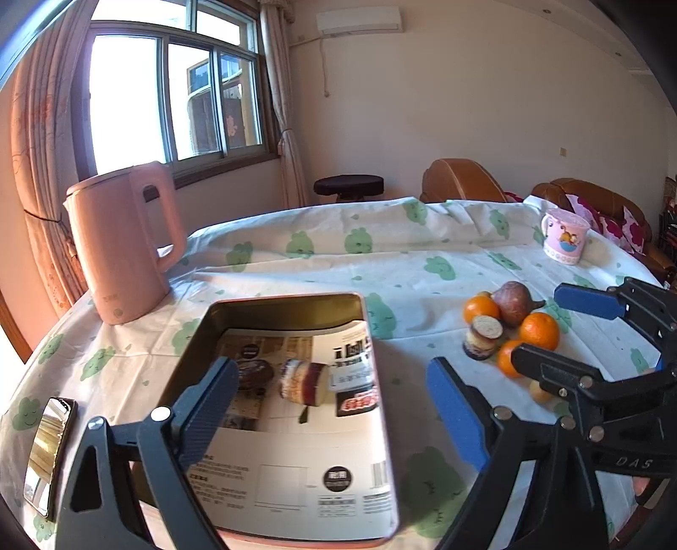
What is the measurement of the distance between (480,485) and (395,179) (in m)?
2.59

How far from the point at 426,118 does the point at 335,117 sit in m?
0.87

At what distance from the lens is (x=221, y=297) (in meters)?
0.33

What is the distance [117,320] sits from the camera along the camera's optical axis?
0.935 ft

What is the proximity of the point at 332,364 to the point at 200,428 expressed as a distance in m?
0.16

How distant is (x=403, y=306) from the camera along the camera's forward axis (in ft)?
0.93

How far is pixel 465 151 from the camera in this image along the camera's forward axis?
6.474 feet

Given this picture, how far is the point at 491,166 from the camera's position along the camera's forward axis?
1970mm

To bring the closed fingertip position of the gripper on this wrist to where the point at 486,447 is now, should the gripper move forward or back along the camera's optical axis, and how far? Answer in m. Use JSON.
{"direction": "back", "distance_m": 0.073}

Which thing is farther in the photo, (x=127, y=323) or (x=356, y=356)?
(x=127, y=323)

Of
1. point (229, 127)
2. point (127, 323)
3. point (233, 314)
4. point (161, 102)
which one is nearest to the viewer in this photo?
point (233, 314)

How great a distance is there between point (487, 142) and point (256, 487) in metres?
2.79

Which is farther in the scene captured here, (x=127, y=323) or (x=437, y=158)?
(x=437, y=158)

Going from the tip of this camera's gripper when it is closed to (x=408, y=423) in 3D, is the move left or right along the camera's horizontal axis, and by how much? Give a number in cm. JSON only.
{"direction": "right", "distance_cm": 5.6}

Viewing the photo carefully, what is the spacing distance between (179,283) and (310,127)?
2.41 m

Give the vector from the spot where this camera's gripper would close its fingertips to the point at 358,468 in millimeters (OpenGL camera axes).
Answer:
(18, -82, -8)

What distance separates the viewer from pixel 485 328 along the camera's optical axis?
201 mm

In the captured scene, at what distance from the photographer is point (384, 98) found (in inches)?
74.66

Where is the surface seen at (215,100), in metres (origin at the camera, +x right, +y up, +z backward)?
(-0.811, 1.324, -1.312)

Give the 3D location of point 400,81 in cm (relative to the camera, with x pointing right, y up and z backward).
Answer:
(64.3, 193.8, -176.1)

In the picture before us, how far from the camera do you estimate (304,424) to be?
17.2 centimetres

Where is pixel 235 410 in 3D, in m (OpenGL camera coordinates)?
(-0.077, -0.098, -0.183)

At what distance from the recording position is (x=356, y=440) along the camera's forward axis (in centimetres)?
15.7

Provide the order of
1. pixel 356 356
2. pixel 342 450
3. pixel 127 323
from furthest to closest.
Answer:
pixel 127 323 > pixel 356 356 > pixel 342 450

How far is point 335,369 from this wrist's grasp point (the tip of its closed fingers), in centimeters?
9.1

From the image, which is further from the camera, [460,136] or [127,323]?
[460,136]

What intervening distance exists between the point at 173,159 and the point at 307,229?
4.074 ft
